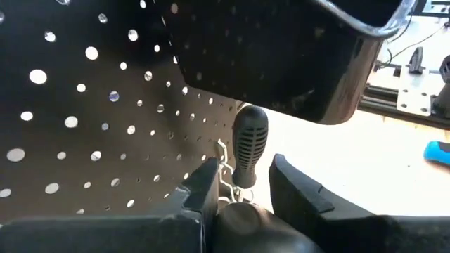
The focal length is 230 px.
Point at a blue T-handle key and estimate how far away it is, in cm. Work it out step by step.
Position in the image: (436, 154)
Endpoints: (436, 162), (440, 142)
Apparent size = √((440 - 436)² + (162 - 142)²) = 20 px
True size ≈ 3.1 cm
Distance from the camera = focal length · true size / apparent size = 230 · 3.1 / 20 = 35.6 cm
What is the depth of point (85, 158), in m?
0.13
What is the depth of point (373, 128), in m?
0.42
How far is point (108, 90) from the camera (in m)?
0.13
